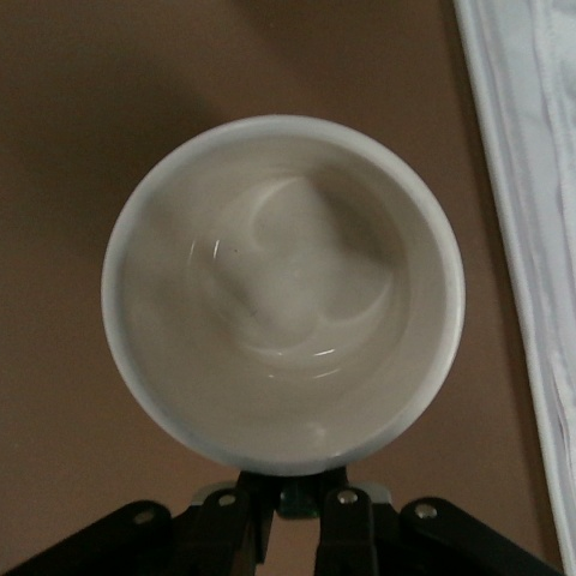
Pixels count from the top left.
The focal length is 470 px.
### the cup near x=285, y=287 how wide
10.4 cm

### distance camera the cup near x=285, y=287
19.6 cm

